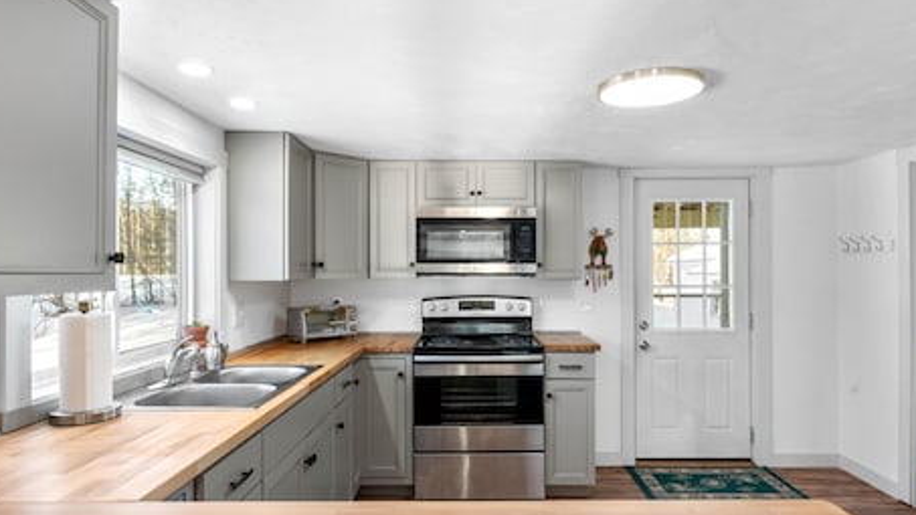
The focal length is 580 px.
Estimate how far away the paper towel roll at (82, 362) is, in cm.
173.9
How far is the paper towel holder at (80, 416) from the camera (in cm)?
172.8
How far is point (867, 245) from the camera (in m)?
3.617
